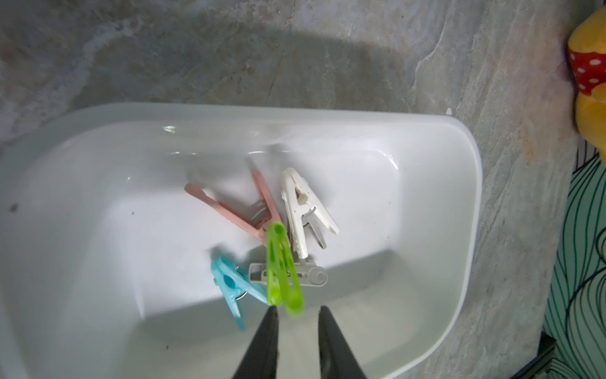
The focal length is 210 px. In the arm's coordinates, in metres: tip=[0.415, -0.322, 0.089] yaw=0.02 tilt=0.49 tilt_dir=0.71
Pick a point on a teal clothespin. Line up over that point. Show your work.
Teal clothespin: pixel (234, 285)
Going straight down, the gripper lands at: (261, 247)
Offset right in the picture ≈ -0.021 m
Offset up in the picture ≈ -0.022 m
Picture right, in the arm's axes = (cos(yaw), sin(yaw)) = (cos(0.02), sin(0.02)) = (1.000, 0.020)
Picture up, in the arm's axes = (-sin(yaw), cos(yaw)) = (-0.020, 1.000)
Move = offset right * picture right + offset up * picture up = -0.021 * (1.000, 0.020) + (-0.022) * (-0.020, 1.000) = (-0.021, -0.022) m
New position = tip + move = (0.415, -0.322) + (-0.021, -0.022) = (0.394, -0.344) m
Distance to move = sqrt((-0.021)^2 + (-0.022)^2) = 0.030 m
Lined up already (within 0.02 m)? 0.030 >= 0.02, so no
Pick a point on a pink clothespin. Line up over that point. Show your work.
Pink clothespin: pixel (255, 229)
Going straight down, the gripper lands at: (261, 247)
Offset right in the picture ≈ -0.006 m
Offset up in the picture ≈ 0.017 m
Picture right, in the arm's axes = (cos(yaw), sin(yaw)) = (cos(0.02), sin(0.02)) = (1.000, 0.020)
Picture up, in the arm's axes = (-sin(yaw), cos(yaw)) = (-0.020, 1.000)
Move = offset right * picture right + offset up * picture up = -0.006 * (1.000, 0.020) + 0.017 * (-0.020, 1.000) = (-0.006, 0.017) m
New position = tip + move = (0.415, -0.322) + (-0.006, 0.017) = (0.409, -0.305) m
Distance to move = sqrt((-0.006)^2 + 0.017^2) = 0.018 m
Lined up already (within 0.02 m)? 0.018 < 0.02, so yes
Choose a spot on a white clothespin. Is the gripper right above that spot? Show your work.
White clothespin: pixel (304, 206)
Going straight down, the gripper lands at: (261, 247)
Offset right in the picture ≈ 0.027 m
Offset up in the picture ≈ 0.032 m
Picture right, in the arm's axes = (cos(yaw), sin(yaw)) = (cos(0.02), sin(0.02)) = (1.000, 0.020)
Picture up, in the arm's axes = (-sin(yaw), cos(yaw)) = (-0.020, 1.000)
Move = offset right * picture right + offset up * picture up = 0.027 * (1.000, 0.020) + 0.032 * (-0.020, 1.000) = (0.026, 0.033) m
New position = tip + move = (0.415, -0.322) + (0.026, 0.033) = (0.441, -0.289) m
Distance to move = sqrt(0.026^2 + 0.033^2) = 0.042 m
Lined up (within 0.02 m)? 0.042 >= 0.02, so no
